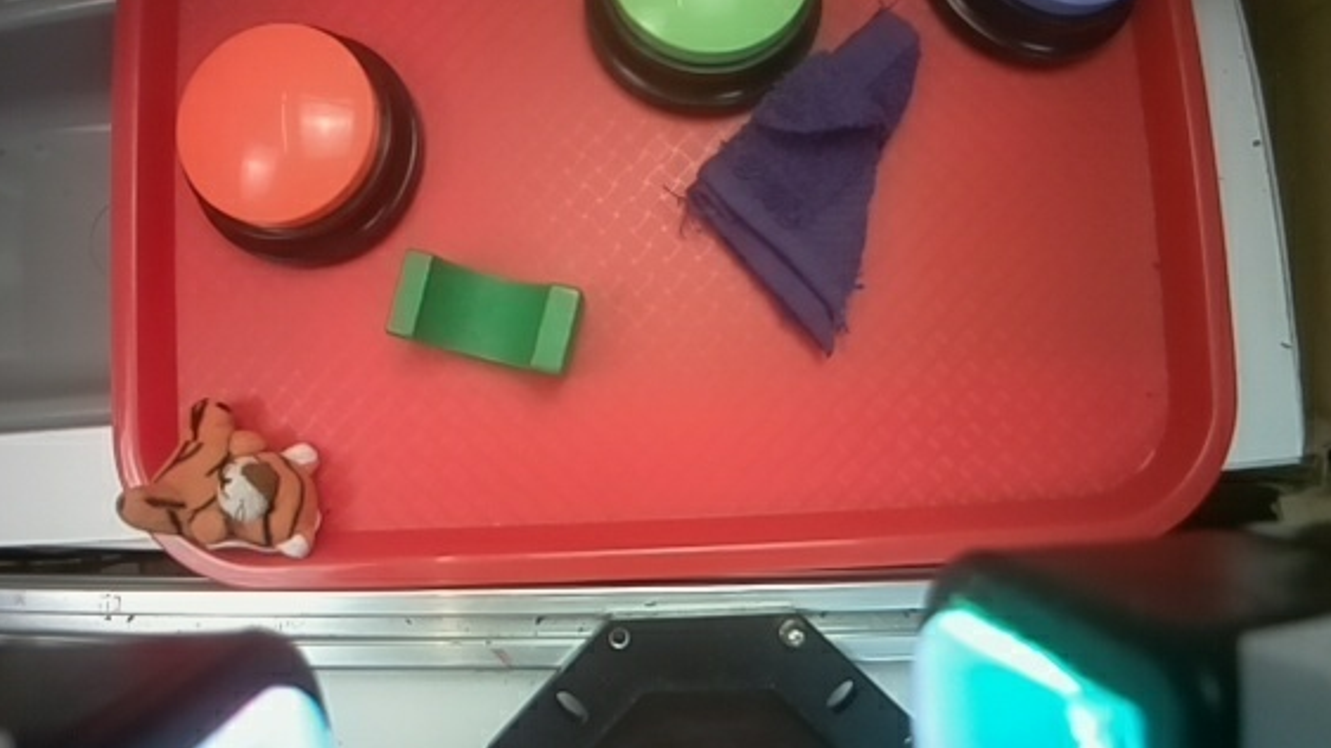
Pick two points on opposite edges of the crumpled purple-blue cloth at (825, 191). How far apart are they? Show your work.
Actual size ≈ 9.2 cm
Endpoints: (751, 275), (913, 92)
Size in the image = √((913 - 751)² + (275 - 92)²) = 244 px
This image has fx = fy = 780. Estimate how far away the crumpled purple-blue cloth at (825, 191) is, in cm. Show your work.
Distance from the camera = focal length × actual size / size in the image = 780 × 9.2 / 244 = 29.4 cm
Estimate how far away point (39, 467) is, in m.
0.294
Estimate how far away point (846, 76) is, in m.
0.273
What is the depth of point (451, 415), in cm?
28.8
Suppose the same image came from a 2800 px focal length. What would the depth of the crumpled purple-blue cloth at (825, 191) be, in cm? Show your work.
Distance from the camera = focal length × actual size / size in the image = 2800 × 9.2 / 244 = 105.6 cm
